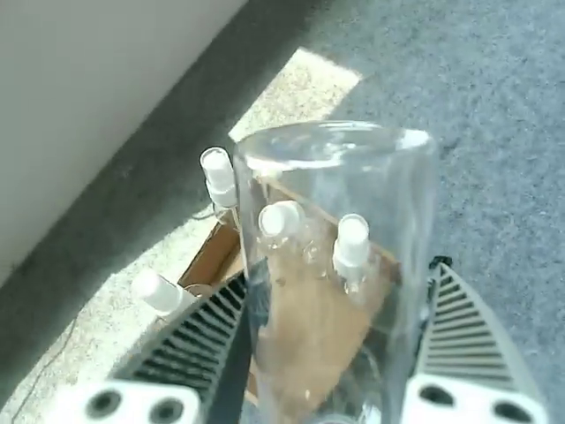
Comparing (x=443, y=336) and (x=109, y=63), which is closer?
(x=443, y=336)

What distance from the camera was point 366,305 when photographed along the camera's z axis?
0.099 metres

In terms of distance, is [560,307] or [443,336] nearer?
[443,336]

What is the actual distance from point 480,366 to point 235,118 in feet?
1.276

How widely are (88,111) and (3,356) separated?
270 millimetres

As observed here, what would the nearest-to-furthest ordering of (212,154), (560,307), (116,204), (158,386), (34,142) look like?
(158,386) → (212,154) → (560,307) → (34,142) → (116,204)

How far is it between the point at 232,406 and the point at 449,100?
1.163ft

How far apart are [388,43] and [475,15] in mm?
85

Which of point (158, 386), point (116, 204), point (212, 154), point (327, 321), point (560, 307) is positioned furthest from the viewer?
point (116, 204)

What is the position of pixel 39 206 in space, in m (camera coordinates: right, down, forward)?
(-0.261, -0.006, 0.430)

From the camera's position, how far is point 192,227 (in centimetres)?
40.2

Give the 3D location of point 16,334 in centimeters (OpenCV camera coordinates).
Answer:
(-28.0, 12.8, 41.8)

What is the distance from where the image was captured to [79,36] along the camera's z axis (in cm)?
36.8

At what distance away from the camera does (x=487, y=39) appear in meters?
0.381

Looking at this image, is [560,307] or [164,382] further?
[560,307]

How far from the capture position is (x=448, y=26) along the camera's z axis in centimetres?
39.8

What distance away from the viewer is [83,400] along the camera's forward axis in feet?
0.242

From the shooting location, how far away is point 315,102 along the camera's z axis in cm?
41.2

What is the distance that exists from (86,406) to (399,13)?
1.486 feet

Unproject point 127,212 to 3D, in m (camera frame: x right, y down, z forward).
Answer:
(-0.168, 0.000, 0.431)

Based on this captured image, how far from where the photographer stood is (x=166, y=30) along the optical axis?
431 mm

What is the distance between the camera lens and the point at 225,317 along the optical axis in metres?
0.105

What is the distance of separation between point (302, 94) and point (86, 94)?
219 millimetres
